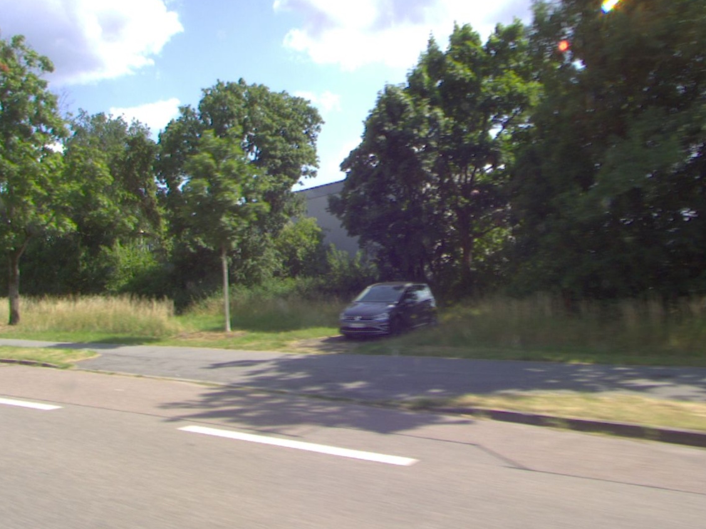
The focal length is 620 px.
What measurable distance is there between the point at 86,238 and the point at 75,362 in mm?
46353

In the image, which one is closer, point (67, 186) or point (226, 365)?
point (226, 365)

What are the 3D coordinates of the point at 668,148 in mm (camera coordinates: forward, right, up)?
(12715, 6587, 2335)

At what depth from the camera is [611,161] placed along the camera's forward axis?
50.5 ft

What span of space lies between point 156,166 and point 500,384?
30.8 metres

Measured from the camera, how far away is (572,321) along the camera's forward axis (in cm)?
1685

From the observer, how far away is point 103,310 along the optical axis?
79.6 ft

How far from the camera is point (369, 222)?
2567 centimetres

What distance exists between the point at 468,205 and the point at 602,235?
12053 millimetres

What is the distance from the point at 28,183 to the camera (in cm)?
2602

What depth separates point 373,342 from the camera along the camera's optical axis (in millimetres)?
16331

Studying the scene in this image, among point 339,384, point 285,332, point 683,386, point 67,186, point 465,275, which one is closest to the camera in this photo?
point 683,386

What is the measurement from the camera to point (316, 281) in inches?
1428

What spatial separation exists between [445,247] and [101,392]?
24837 millimetres

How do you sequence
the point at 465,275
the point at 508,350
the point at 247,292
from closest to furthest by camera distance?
the point at 508,350
the point at 465,275
the point at 247,292

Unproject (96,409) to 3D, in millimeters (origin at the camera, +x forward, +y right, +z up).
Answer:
(8803, -3637, -1982)

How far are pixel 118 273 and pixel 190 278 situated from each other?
48.4 ft

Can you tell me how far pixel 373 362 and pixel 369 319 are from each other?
13.9ft

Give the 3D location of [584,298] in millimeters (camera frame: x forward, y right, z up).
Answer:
(17296, 6625, -949)

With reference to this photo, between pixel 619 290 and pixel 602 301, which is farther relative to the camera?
pixel 602 301

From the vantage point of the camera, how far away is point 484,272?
2799 centimetres

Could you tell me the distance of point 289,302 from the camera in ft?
95.1

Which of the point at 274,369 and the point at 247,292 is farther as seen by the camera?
the point at 247,292
